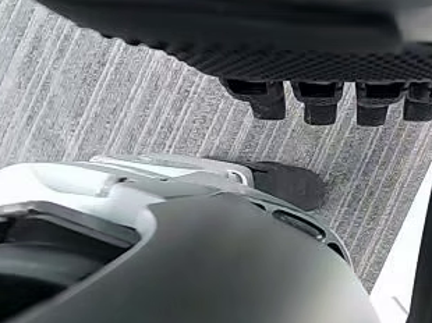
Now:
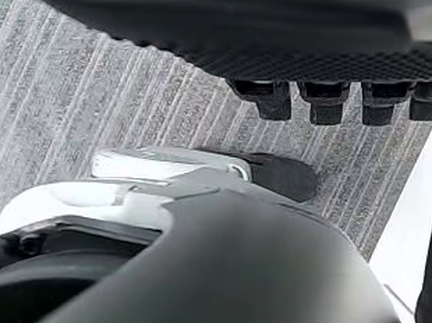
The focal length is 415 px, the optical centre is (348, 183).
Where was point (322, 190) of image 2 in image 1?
[330, 198]
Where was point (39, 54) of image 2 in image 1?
[54, 69]
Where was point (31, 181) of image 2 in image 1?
hidden
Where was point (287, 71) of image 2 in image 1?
on the gripper
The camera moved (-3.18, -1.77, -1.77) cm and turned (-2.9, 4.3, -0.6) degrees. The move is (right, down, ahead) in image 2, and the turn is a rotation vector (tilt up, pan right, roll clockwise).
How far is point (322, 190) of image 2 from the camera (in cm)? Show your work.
In image 1: (330, 198)
Lens distortion: small
Without the rotation = (330, 198) rotated by (2.9, -4.3, 0.6) degrees = (299, 177)
Shift in x = 299 - 322 = -23 px
Pixels from centre = 299 - 348 = -49 px
Depth = (focal length · move right - pixels from centre · move ahead) / shift = (415 · (-3.18) - (-49) · (-1.77)) / (-23) = (-1319.7 - 86.73) / (-23) = -1406.43 / (-23) = 61.1 cm
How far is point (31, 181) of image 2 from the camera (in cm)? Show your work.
In image 1: hidden, so can't triangulate
Depth ≈ 53.4 cm
